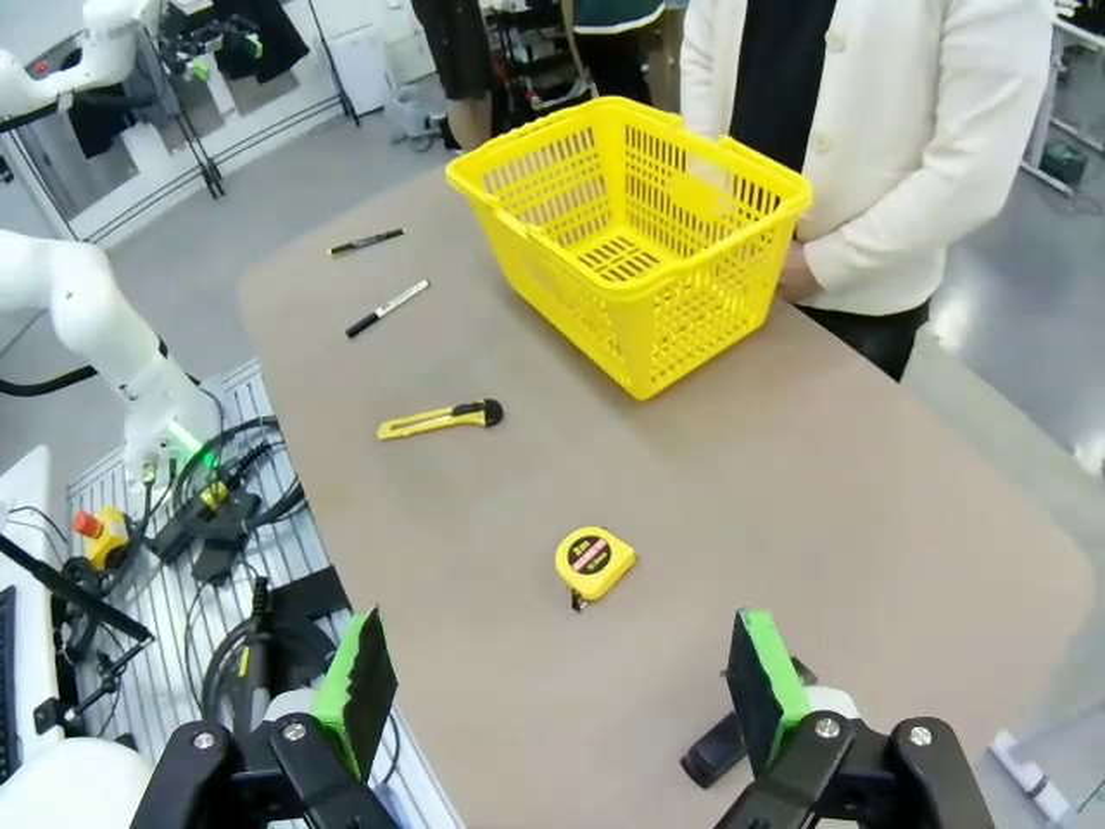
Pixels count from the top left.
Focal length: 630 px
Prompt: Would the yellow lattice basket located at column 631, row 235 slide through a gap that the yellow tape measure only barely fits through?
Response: no

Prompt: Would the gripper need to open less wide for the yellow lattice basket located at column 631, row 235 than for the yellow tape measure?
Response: no

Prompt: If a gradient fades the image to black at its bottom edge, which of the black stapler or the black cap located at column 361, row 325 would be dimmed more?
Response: the black stapler

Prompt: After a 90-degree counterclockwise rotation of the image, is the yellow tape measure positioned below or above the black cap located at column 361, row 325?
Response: above

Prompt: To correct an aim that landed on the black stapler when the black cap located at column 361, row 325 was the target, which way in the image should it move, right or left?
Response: left

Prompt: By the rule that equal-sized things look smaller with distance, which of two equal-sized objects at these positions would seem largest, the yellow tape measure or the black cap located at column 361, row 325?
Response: the yellow tape measure

